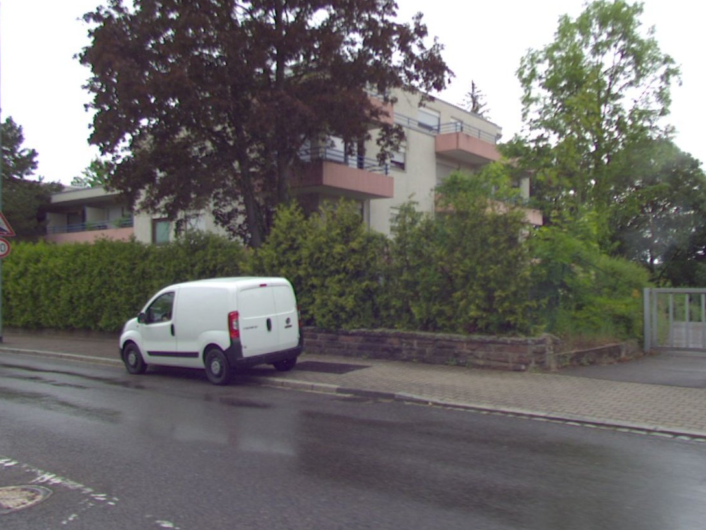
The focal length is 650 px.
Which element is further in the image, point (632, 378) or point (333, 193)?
point (333, 193)

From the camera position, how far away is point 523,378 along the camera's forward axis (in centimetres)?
1010

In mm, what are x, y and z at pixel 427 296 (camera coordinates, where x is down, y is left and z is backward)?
(585, -1429, -12245)

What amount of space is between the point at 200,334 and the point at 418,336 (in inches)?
156

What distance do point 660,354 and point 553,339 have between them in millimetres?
2747

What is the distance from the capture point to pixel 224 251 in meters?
16.1

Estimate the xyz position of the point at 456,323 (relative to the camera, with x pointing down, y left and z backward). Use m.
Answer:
(1.03, -1.89, -11.68)

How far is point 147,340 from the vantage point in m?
11.9

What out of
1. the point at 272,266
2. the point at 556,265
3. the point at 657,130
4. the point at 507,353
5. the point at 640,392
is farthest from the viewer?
the point at 657,130

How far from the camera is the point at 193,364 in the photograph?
11.1m

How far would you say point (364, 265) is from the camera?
43.5 ft

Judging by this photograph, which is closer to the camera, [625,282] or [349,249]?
[349,249]

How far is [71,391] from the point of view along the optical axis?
20258mm

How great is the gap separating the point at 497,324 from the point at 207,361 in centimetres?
512

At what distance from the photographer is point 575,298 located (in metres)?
12.5

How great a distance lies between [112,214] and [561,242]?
3338cm

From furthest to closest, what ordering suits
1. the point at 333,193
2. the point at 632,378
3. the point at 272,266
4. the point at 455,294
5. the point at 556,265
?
1. the point at 333,193
2. the point at 272,266
3. the point at 556,265
4. the point at 455,294
5. the point at 632,378

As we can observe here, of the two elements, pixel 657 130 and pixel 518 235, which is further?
pixel 657 130

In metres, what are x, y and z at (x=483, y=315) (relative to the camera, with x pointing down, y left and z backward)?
(0.87, -2.30, -11.36)

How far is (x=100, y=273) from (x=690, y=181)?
163ft

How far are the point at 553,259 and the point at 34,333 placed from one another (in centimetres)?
1839

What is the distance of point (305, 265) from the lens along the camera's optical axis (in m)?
13.6

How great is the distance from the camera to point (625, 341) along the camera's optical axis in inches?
455
